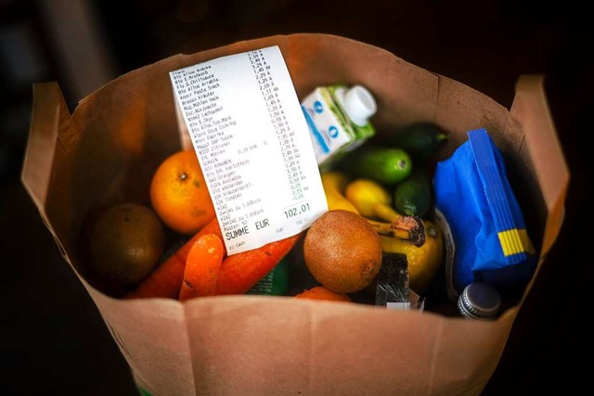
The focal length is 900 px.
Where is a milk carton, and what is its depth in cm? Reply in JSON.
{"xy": [338, 120], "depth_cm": 74.4}
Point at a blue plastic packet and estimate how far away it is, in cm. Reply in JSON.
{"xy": [482, 219], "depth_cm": 68.3}
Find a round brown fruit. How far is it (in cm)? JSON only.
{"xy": [342, 251], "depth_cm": 66.4}
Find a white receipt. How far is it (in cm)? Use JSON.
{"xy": [251, 146], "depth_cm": 69.7}
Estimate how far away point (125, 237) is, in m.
0.715
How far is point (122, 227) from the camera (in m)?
0.718
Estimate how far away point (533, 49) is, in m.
0.992
